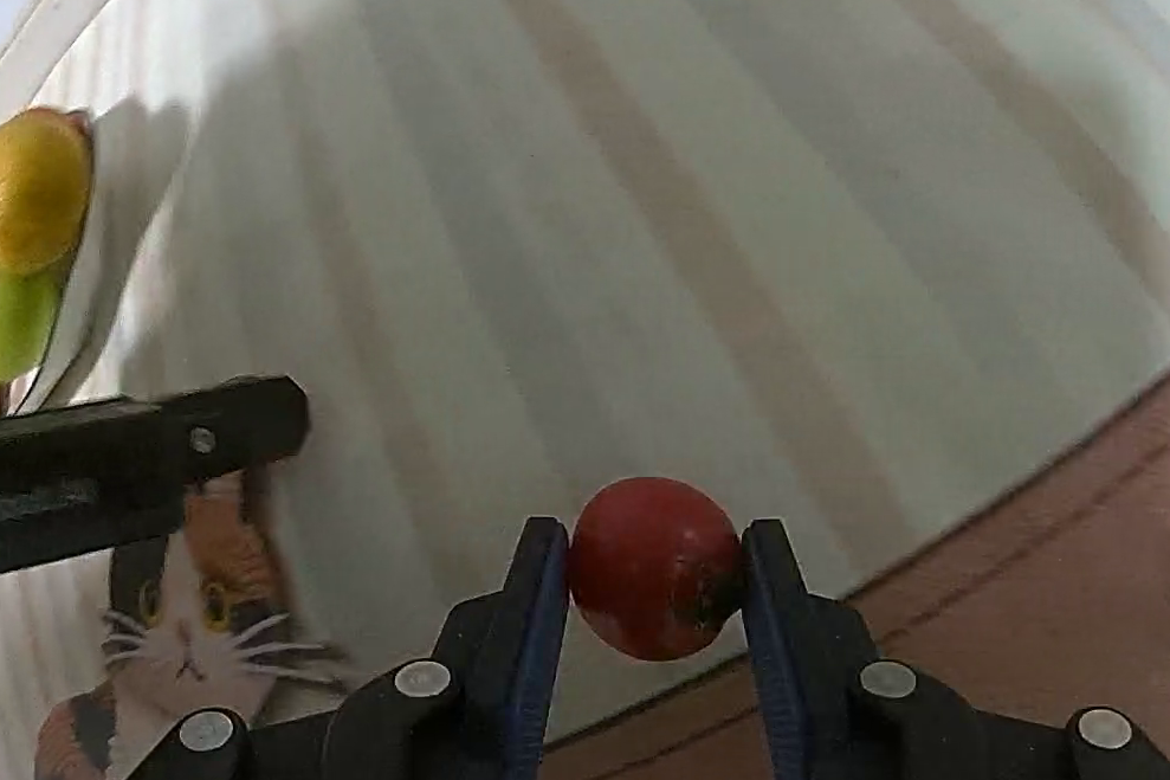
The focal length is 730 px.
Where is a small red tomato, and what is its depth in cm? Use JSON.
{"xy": [654, 584], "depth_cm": 10.0}
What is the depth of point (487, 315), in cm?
16.5
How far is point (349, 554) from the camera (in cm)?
16.4
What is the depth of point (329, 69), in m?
0.210
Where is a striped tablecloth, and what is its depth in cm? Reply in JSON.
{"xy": [775, 81], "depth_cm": 15.5}
